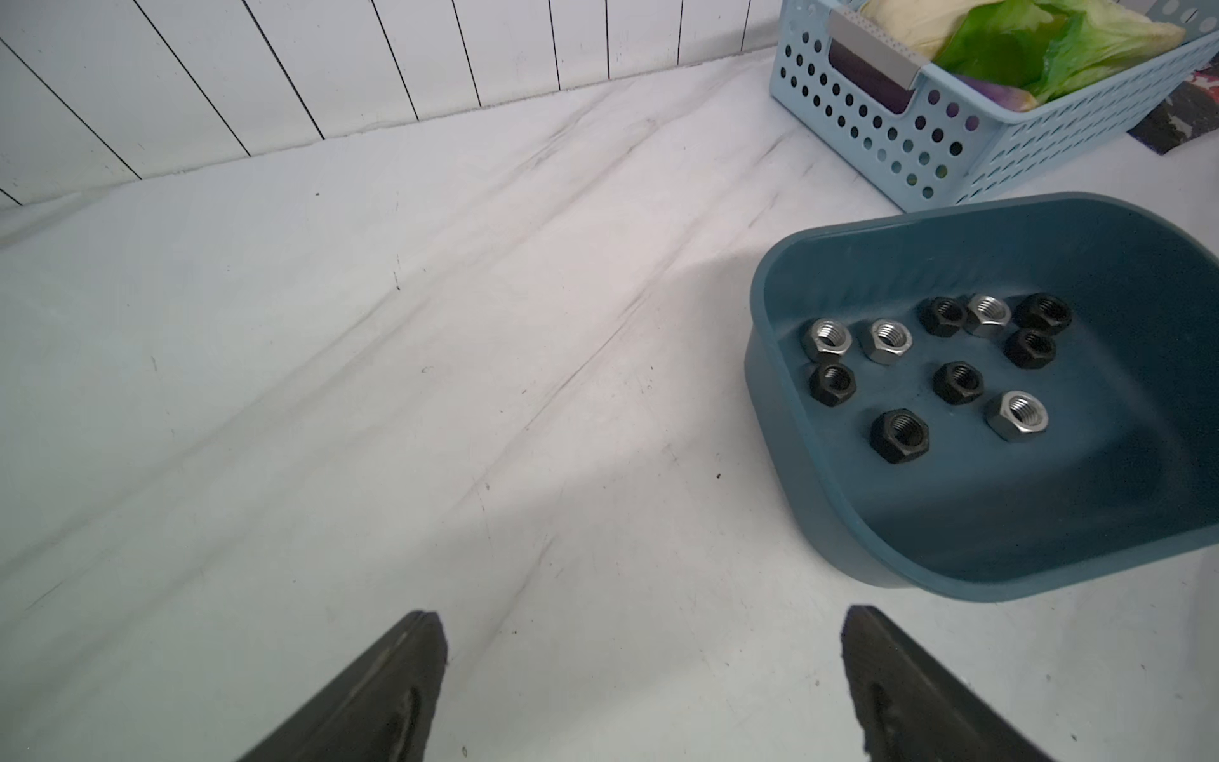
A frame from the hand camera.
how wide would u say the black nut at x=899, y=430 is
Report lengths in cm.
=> That'd be about 2.8 cm.
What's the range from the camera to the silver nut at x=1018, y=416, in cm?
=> The depth is 23.3 cm.
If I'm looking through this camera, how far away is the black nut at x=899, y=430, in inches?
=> The black nut at x=899, y=430 sits about 8.8 in away.
